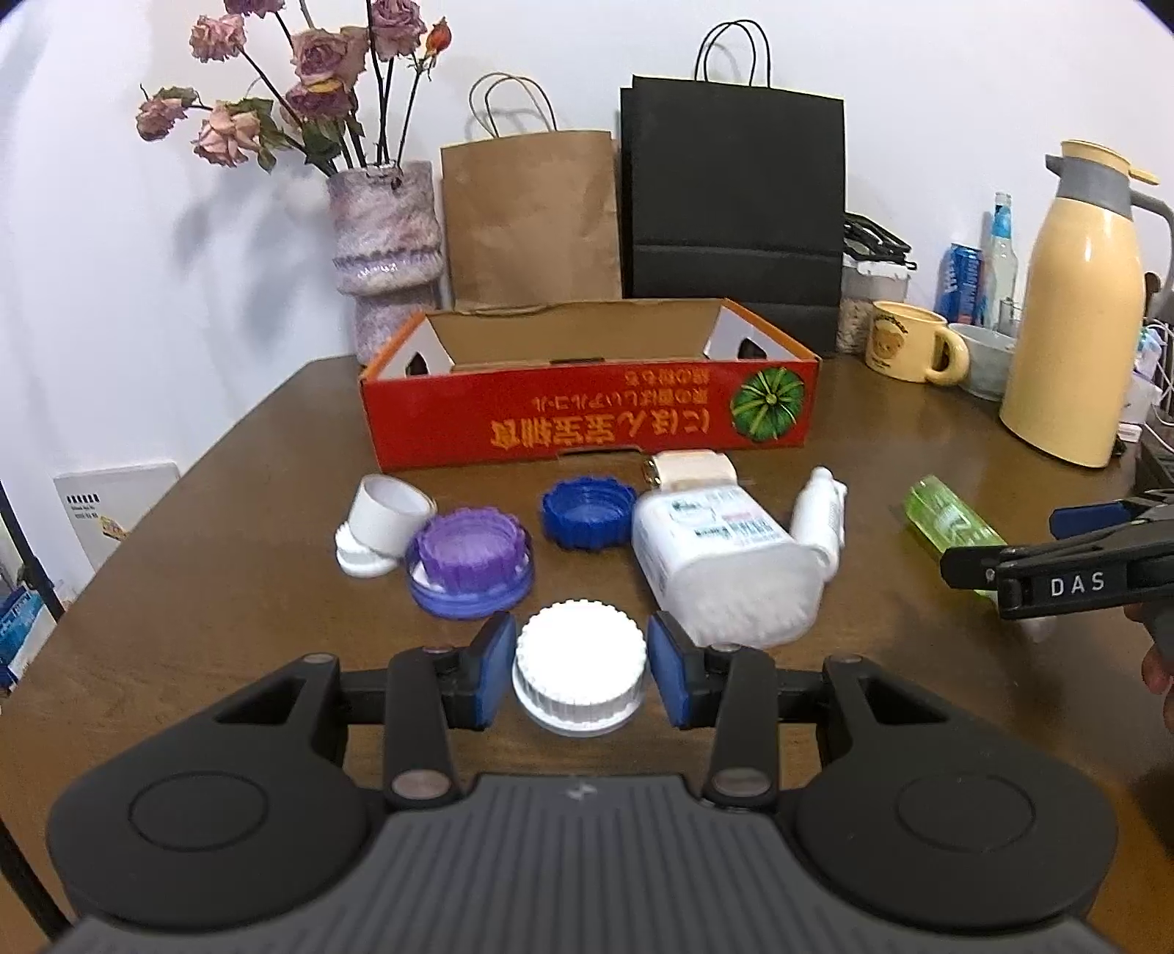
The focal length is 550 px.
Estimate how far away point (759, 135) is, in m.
0.49
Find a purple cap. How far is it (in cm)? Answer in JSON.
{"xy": [469, 558], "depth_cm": 25.5}
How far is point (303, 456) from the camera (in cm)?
41.0
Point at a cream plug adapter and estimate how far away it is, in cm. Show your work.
Position in the image: (689, 470)
Endpoints: (653, 471), (734, 468)
Apparent size = sqrt((734 - 653)^2 + (471 - 468)^2) = 81 px
Real size ≈ 4.5 cm
Distance = focal length * real size / apparent size = 550 * 4.5 / 81 = 30.6 cm
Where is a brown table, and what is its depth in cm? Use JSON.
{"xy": [242, 558], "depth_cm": 29.2}
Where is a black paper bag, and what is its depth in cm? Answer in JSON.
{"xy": [733, 199], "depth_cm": 52.4}
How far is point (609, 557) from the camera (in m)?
0.29
